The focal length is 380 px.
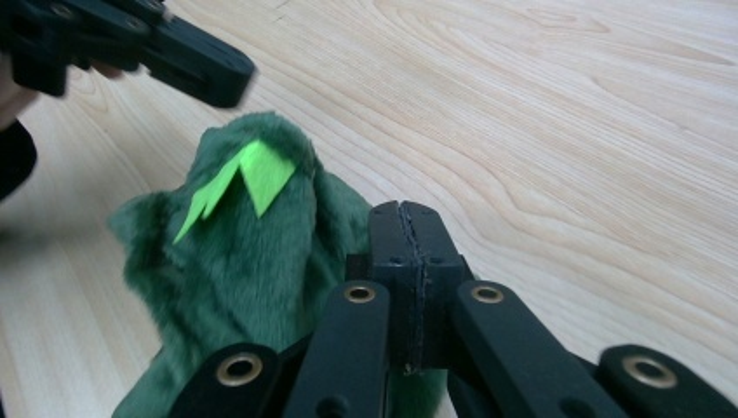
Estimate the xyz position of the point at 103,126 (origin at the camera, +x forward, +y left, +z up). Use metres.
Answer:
(0.309, 0.217, 0.069)

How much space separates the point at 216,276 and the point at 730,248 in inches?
8.28

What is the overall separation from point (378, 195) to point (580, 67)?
0.520 ft

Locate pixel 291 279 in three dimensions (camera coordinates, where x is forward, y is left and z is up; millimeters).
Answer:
(109, 22, -20)

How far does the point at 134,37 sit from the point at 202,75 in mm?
27

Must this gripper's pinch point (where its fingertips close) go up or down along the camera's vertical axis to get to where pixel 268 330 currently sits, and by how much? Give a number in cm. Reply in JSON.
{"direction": "down", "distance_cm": 2.5}

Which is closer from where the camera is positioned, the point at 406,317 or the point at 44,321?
the point at 406,317

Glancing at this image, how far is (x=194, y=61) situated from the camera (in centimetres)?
15.6

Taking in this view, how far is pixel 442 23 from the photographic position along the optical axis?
29.8 cm

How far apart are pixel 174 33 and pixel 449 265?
146mm

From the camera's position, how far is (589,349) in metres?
0.153

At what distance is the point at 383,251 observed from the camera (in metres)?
0.083

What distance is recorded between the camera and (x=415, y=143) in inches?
9.16

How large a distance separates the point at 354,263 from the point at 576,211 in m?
0.147

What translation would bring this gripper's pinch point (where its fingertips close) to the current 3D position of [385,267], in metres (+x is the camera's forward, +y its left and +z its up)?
(-0.034, 0.005, -0.004)

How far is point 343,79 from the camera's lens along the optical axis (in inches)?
11.11

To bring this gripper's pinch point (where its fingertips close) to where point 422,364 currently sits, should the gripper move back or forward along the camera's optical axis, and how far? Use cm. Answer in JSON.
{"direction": "back", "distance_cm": 3.2}

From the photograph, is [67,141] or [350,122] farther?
[67,141]

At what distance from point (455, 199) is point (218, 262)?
0.428 ft

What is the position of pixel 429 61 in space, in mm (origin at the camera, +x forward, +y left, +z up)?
(274, -45, 108)

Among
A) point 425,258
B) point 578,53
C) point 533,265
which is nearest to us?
point 425,258

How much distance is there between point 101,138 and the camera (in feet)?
0.984

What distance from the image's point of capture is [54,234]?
0.250 metres

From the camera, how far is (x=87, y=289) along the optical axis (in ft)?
0.719

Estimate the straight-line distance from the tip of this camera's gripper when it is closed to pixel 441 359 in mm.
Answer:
41

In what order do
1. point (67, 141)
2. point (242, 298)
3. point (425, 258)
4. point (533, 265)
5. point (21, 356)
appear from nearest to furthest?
point (425, 258), point (242, 298), point (533, 265), point (21, 356), point (67, 141)

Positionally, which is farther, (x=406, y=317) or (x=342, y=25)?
(x=342, y=25)
